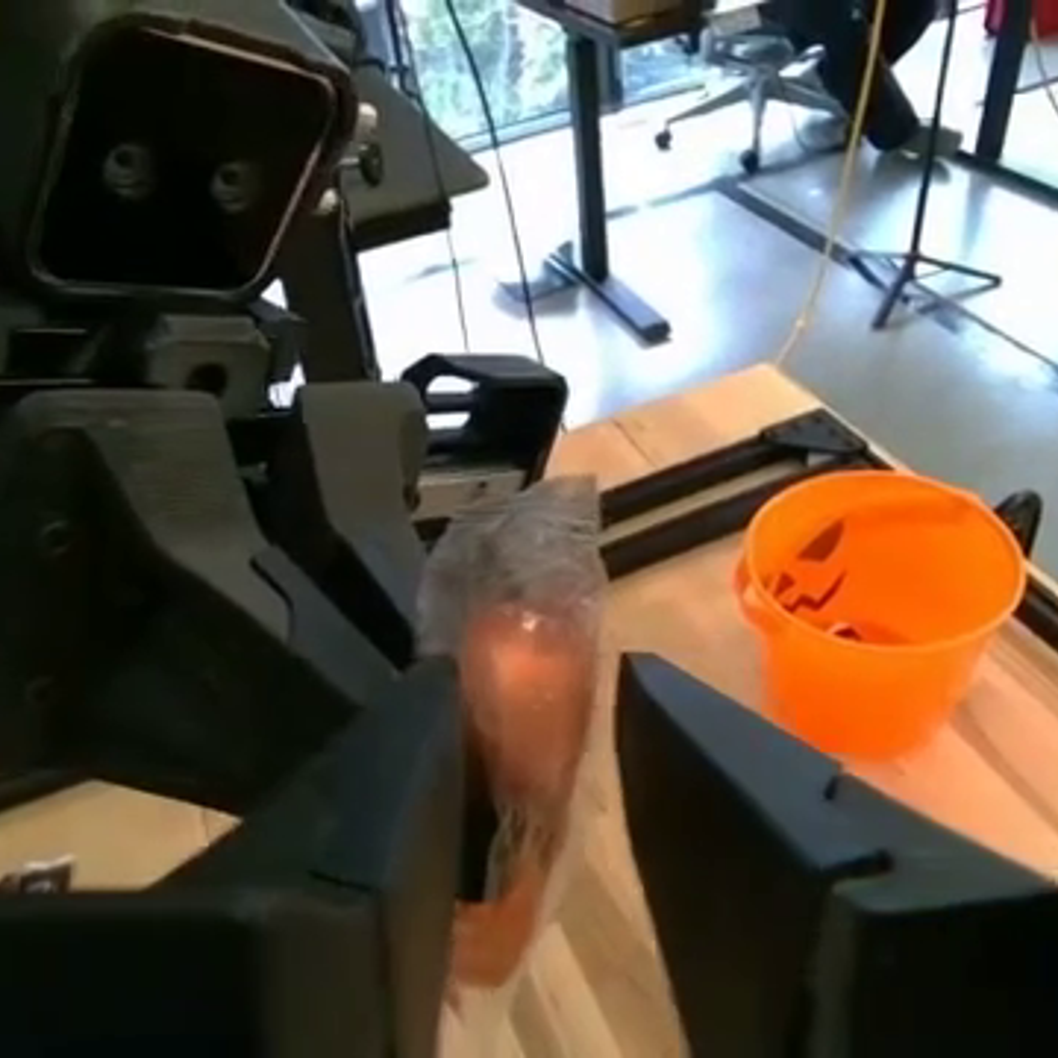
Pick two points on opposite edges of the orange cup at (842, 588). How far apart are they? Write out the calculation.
Physical size ≈ 14.0 cm
Endpoints: (748, 531), (973, 669)
Size in the image = sqrt((973 - 748)^2 + (669 - 531)^2) = 264 px
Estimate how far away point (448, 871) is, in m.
0.086
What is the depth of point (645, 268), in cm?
288.0
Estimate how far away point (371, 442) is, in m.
0.156
